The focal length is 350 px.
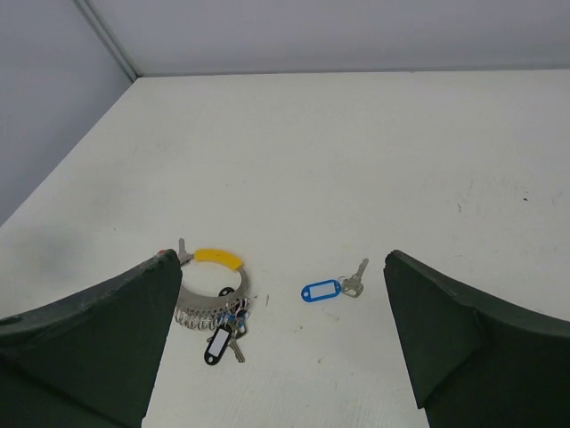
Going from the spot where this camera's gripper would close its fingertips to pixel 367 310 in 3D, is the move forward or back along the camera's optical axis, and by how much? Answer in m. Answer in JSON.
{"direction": "forward", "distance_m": 0.236}

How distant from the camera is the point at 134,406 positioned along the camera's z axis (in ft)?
0.343

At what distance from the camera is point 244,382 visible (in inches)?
14.84

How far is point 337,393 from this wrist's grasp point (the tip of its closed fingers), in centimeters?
25.8

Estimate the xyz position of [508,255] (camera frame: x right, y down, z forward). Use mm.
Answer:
(243, 43, 375)

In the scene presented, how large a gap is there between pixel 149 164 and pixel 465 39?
0.593m

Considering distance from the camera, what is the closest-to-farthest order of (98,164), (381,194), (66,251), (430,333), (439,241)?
(430,333), (439,241), (381,194), (66,251), (98,164)

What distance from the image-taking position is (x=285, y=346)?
38.8 cm

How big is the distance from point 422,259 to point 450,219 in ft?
0.210

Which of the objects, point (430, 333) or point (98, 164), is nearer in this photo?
point (430, 333)

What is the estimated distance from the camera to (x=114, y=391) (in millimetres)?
92

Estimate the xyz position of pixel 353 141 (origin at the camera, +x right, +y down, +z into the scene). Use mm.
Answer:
(105, -118, 544)

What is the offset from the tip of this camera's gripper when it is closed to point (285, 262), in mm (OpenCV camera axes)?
(0, 42, 302)

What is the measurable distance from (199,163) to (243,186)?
0.398 ft

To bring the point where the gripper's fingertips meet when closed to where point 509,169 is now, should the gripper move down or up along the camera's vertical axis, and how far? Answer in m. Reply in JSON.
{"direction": "up", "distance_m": 0.077}

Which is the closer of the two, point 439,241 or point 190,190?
point 439,241

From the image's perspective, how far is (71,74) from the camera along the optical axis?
2.677 feet

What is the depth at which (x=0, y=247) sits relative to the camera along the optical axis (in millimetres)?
644

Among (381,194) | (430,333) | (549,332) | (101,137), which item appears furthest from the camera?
(101,137)

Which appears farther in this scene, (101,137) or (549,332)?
(101,137)

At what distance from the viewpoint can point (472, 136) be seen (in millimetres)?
483

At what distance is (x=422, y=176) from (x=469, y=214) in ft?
0.267

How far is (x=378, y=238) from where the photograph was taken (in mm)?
433

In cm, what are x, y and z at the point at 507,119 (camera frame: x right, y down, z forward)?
(31.1, -13.6, 48.3)

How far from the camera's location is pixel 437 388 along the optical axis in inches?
3.89

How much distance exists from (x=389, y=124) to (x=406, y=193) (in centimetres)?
14.1

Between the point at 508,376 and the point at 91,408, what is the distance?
0.304 ft
